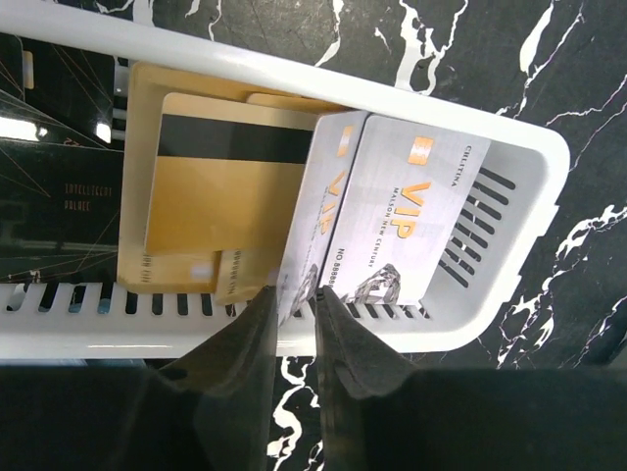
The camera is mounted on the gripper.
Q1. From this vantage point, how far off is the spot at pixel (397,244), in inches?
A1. 7.5

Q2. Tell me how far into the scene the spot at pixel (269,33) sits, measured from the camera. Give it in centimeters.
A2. 15.3

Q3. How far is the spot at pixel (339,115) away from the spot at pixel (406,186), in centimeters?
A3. 5.1

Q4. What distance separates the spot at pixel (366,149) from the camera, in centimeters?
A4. 15.8

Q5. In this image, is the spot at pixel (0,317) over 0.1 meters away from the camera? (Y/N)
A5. Y.

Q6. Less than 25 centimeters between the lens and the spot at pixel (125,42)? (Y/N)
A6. Y.

